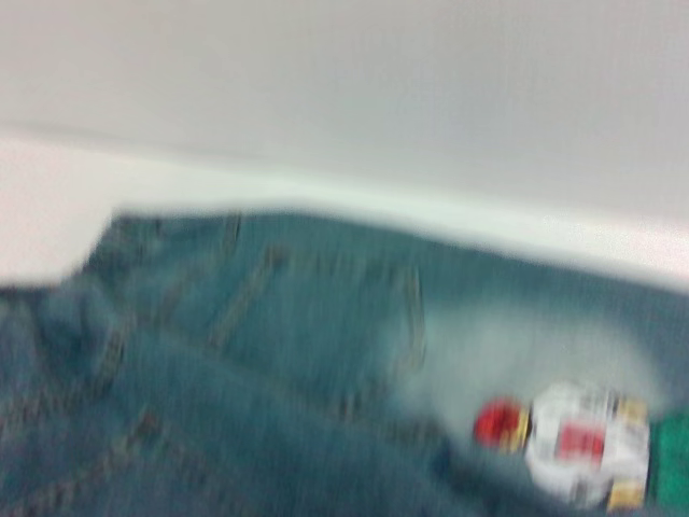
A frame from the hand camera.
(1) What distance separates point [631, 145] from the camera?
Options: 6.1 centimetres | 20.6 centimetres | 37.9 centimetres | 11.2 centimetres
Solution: 37.9 centimetres
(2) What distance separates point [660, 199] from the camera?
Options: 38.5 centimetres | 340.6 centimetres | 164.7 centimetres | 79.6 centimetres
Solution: 38.5 centimetres
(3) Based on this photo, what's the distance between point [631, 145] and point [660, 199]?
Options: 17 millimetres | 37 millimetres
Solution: 37 millimetres
